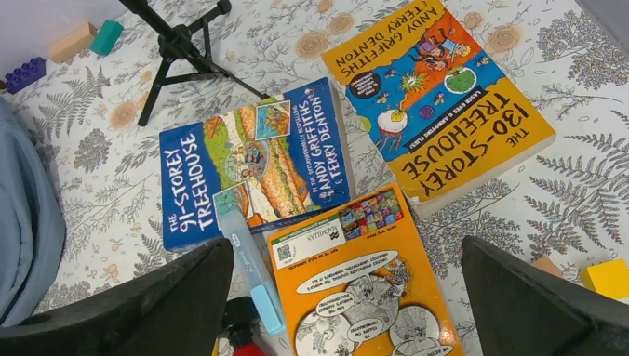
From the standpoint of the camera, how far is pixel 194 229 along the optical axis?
400 mm

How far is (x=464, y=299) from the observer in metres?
0.308

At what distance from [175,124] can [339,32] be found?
0.221 meters

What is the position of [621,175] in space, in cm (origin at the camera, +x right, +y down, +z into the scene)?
(24.3, -0.3, 29.7)

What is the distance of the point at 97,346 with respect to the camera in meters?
0.073

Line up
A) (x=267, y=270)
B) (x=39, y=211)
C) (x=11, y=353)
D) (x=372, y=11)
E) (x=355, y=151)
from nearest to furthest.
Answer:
(x=11, y=353)
(x=267, y=270)
(x=355, y=151)
(x=372, y=11)
(x=39, y=211)

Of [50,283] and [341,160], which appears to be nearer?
[341,160]

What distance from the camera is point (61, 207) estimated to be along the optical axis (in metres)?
0.517

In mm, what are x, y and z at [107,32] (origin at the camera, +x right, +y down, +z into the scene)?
(-288, -202, 595)

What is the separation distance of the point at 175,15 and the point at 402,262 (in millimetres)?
468

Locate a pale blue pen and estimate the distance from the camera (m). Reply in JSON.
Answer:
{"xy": [249, 267], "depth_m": 0.358}

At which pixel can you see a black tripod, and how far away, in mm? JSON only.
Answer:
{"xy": [178, 39], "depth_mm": 434}

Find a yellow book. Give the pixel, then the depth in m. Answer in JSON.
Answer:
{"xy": [438, 98], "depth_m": 0.356}

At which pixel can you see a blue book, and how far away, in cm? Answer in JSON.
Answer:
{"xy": [247, 160], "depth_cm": 40.5}

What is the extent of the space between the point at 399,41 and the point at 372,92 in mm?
62

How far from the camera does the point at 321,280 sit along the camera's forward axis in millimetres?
335

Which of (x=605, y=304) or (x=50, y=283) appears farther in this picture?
(x=50, y=283)

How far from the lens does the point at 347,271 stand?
0.329 m

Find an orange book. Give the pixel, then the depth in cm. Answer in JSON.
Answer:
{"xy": [368, 313], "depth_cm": 31.0}

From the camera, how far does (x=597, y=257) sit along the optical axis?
283mm

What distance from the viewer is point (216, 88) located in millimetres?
495

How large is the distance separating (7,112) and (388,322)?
1.845 ft
